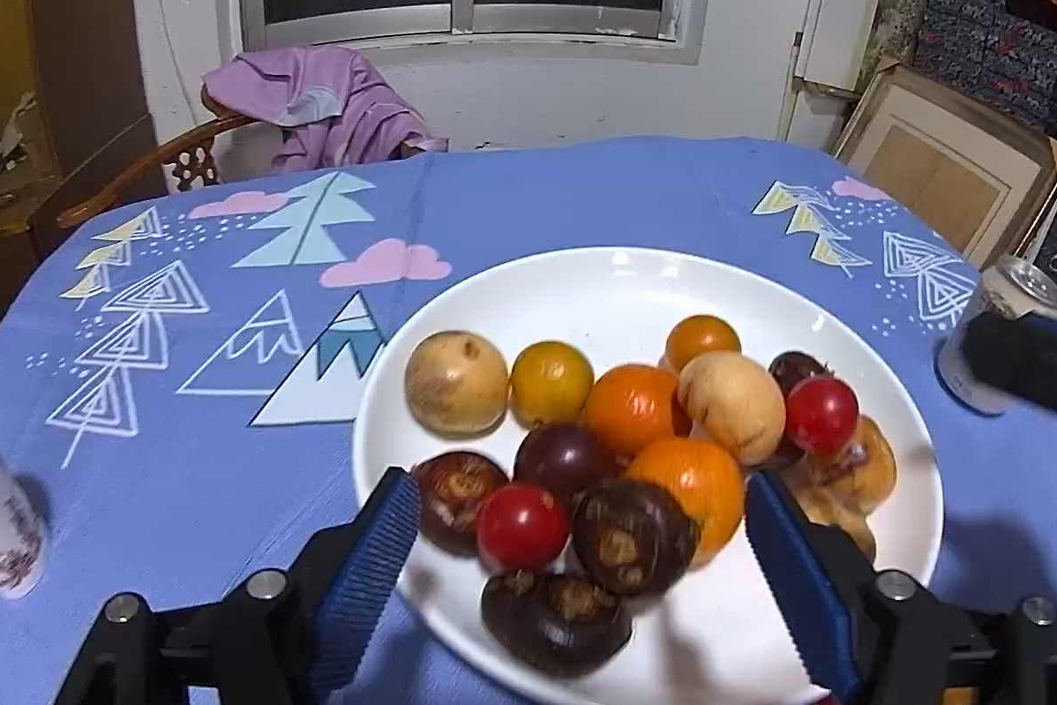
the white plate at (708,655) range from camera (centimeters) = 16.7
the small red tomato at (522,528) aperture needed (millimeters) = 30
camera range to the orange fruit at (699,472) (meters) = 0.177
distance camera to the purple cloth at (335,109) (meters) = 0.821
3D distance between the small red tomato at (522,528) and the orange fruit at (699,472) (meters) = 0.062
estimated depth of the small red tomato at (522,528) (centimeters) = 16.1
